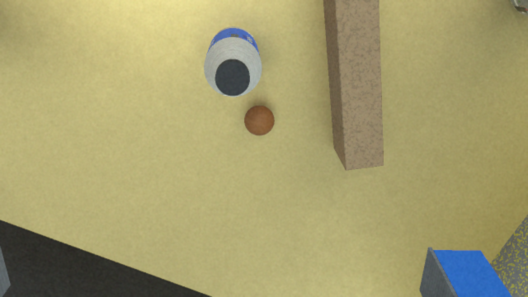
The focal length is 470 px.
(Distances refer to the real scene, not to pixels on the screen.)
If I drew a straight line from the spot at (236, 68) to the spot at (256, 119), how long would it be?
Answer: 14 centimetres
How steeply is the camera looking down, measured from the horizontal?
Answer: 69 degrees
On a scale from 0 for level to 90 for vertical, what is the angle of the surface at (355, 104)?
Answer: 0 degrees
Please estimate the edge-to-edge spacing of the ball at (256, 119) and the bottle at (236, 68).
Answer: 4 centimetres
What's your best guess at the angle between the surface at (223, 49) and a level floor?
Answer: 63 degrees
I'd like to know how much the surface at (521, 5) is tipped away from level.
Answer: 90 degrees
